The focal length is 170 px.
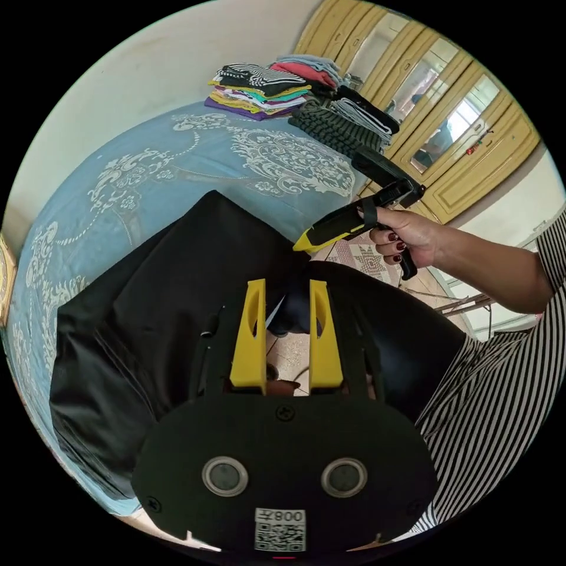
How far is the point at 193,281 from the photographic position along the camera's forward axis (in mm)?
203

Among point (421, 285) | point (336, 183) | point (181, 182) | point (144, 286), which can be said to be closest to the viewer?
point (144, 286)

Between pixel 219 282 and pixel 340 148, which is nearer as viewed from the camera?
pixel 219 282

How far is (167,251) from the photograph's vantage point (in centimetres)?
20.5

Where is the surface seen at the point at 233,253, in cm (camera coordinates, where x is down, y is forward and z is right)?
(-5.1, 22.8, -7.6)

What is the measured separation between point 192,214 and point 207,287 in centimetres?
13.0

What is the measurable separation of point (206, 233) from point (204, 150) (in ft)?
1.086

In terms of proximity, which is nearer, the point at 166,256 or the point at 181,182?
the point at 166,256

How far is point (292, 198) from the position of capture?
0.335 m

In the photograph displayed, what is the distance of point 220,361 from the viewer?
6.9 cm

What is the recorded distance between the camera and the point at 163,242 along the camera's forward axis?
0.207 meters

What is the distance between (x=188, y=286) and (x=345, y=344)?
0.204m

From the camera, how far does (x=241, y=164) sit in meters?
0.338

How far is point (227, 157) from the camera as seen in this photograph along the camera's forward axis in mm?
337

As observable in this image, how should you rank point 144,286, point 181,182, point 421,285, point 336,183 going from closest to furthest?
point 144,286 < point 181,182 < point 336,183 < point 421,285

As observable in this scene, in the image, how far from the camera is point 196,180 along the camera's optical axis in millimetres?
292

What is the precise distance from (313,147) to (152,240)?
57.7cm

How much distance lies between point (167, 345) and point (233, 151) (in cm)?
48.1

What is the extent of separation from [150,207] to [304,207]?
32.6 cm

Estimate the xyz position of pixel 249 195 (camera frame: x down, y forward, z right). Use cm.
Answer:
(-19.5, 31.1, -7.6)

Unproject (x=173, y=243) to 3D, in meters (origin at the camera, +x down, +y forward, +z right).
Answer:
(-0.068, 0.210, -0.168)

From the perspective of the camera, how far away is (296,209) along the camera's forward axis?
32.8cm

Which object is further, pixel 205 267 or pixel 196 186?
pixel 196 186
